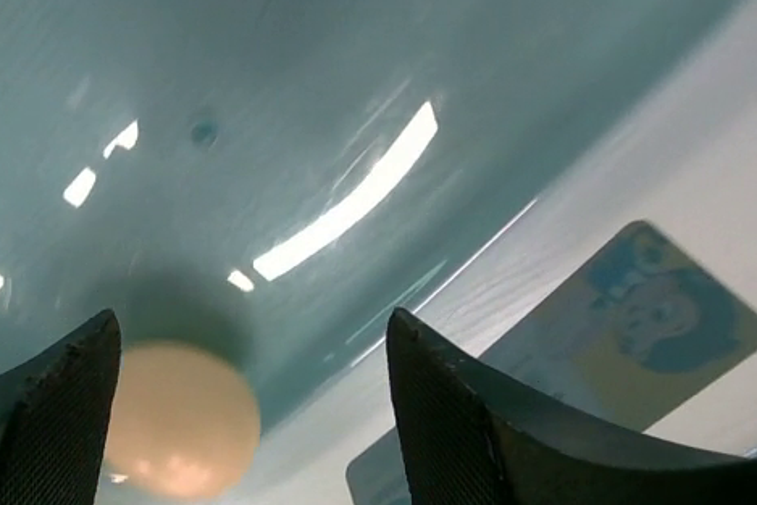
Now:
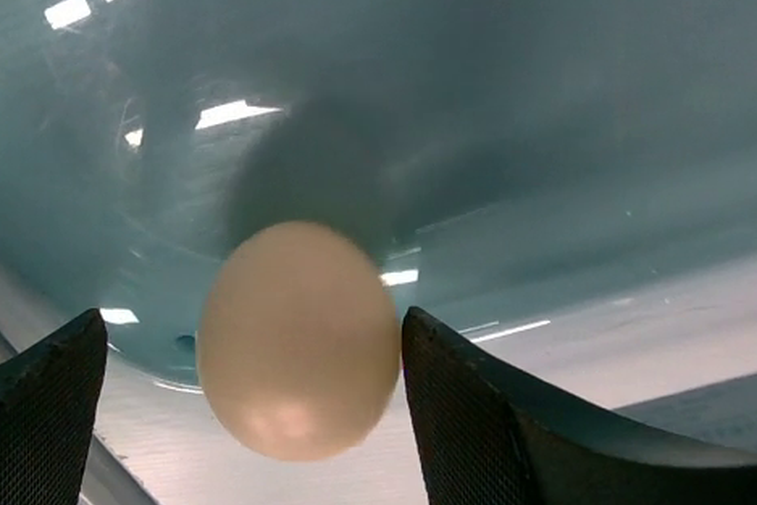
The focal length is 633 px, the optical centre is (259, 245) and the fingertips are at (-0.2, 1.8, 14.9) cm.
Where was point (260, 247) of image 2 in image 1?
[151, 351]
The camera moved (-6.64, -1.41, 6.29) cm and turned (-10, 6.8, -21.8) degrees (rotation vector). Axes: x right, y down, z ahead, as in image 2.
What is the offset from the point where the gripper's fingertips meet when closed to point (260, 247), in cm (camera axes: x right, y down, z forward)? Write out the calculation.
Same point in image 1: (151, 351)
Lens distortion: small
With the camera's turn undone = (151, 351) rotated by (10, -6.8, 21.8) degrees = (63, 181)
Shift in x = 63 - 260 = -197 px
Pixels from centre = 63 - 259 = -196 px
Depth = (focal length · move right - pixels from centre · move ahead) / shift = (633 · (-6.64) - (-196) · 6.29) / (-197) = (-4203.12 - (-1232.84)) / (-197) = -2970.28 / (-197) = 15.1 cm
Right of the camera = (x - centre x) · depth / focal length = (260 - 259) · 15.1 / 633 = 0.0 cm
Down from the camera = (y - centre y) · depth / focal length = (247 - 245) · 15.1 / 633 = 0.0 cm
Offset = (right, down, depth) - fingertips = (0.0, 0.0, 15.1) - (-0.2, 1.8, 14.9) = (0.2, -1.8, 0.2) cm
If I closed now, would that point be between the fingertips? maybe
